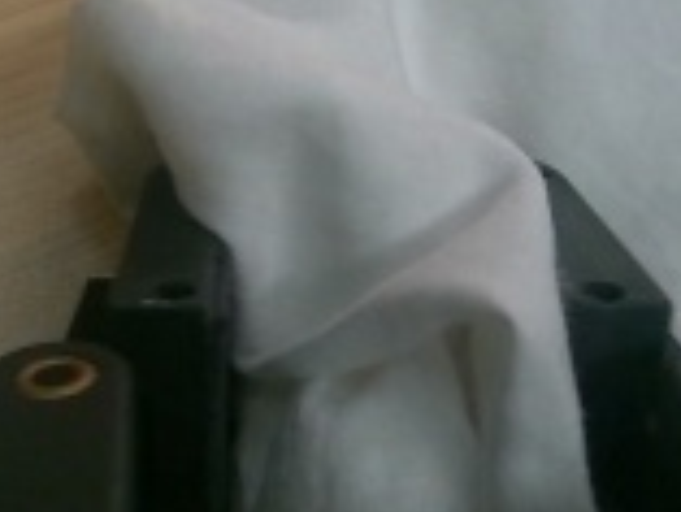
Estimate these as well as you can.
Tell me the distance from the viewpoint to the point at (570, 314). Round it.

Estimated at 8cm.

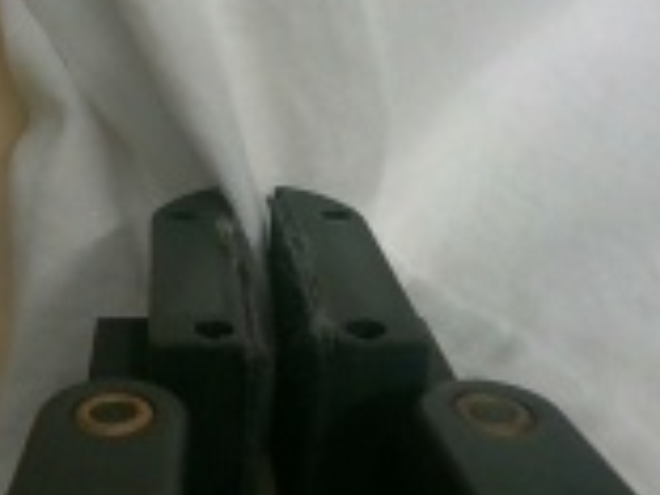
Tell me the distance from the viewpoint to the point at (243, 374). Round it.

Estimated at 8cm.

